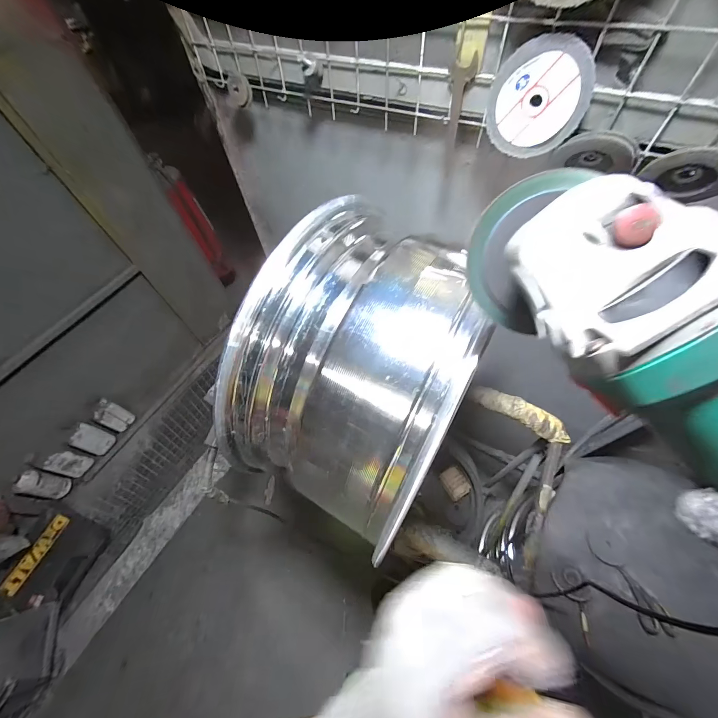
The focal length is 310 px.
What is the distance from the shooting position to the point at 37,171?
994 mm

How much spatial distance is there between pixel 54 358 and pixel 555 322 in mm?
1594

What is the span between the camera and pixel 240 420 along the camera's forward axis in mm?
375

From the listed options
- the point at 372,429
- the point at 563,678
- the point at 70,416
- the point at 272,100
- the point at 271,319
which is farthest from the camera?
the point at 70,416

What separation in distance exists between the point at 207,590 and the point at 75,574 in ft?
1.50

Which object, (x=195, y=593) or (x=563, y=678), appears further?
(x=195, y=593)

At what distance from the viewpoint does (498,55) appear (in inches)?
16.09

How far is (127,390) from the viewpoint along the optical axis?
1364mm

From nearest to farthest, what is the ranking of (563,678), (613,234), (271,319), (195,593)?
(613,234) < (563,678) < (271,319) < (195,593)

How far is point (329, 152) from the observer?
0.68 meters

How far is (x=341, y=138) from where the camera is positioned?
0.64m

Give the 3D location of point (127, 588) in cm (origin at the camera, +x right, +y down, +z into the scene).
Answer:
(-83.5, 82.8, 111.0)

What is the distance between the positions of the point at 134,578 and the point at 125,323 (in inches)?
38.58

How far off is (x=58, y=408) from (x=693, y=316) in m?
1.73

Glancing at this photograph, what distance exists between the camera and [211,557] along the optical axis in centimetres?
116.2

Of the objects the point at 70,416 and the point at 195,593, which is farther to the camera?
the point at 70,416

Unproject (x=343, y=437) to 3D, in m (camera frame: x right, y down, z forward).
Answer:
(-0.016, 0.079, 0.309)

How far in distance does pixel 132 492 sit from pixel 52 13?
1.57 meters

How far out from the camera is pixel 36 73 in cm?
82.4

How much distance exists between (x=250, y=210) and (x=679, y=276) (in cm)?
99.7

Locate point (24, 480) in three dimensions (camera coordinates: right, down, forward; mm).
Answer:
(-1212, 442, 1113)

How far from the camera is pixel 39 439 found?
119.8 cm
